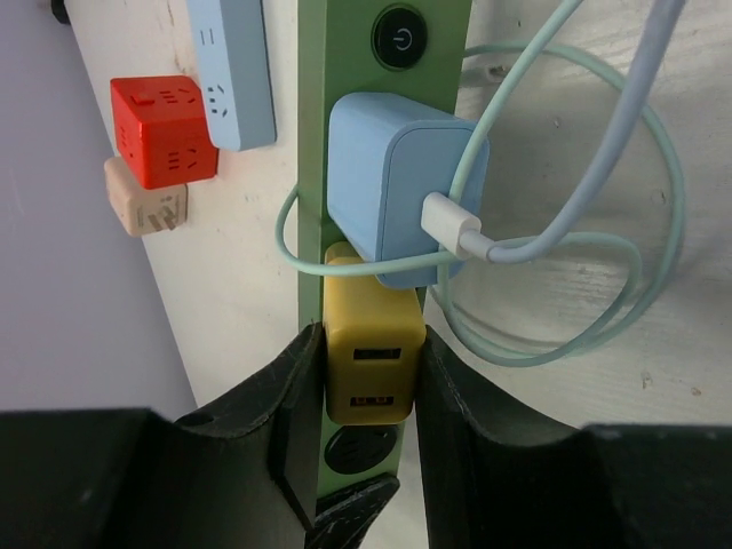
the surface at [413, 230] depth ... 11.1 cm
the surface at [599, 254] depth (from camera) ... 15.8 cm
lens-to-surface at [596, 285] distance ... 16.2 cm
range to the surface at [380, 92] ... 12.9 cm
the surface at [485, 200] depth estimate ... 18.6 cm
